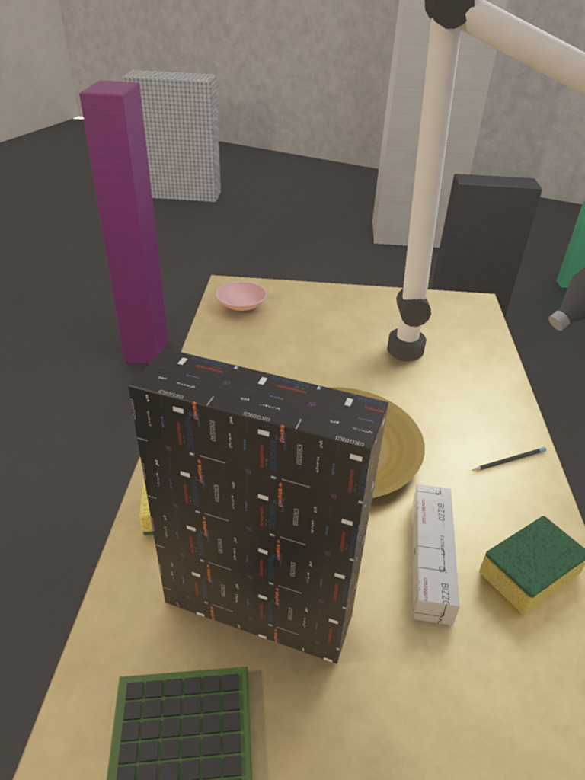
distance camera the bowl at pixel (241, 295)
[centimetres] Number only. 124.6
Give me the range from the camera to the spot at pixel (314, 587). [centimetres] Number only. 57.1
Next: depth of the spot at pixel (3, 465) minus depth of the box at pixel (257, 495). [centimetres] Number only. 134.6
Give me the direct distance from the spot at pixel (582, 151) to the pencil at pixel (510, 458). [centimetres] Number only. 349.9
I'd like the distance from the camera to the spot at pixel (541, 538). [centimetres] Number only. 73.1
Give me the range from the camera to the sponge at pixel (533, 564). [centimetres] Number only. 70.1
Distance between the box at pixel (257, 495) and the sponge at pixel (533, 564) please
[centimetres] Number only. 37.7
